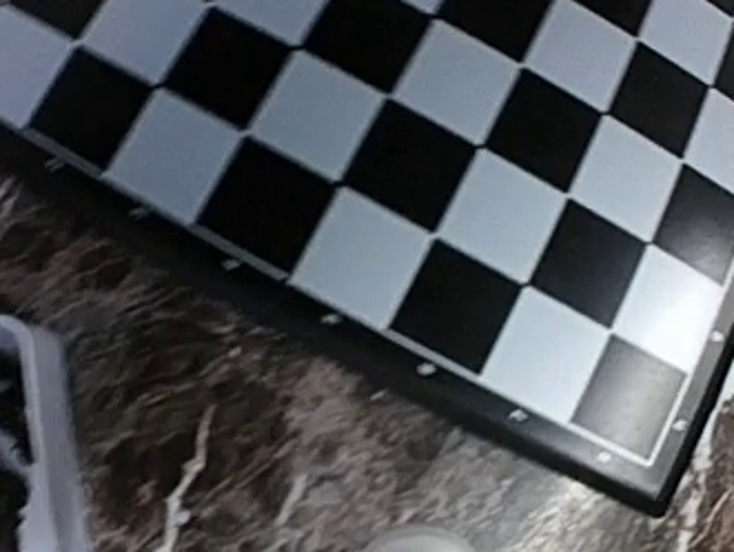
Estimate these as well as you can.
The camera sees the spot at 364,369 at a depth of nine inches.
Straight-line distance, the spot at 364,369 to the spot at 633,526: four inches.
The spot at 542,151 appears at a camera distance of nine inches.
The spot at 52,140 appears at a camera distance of nine inches.
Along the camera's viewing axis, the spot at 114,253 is nine inches out.
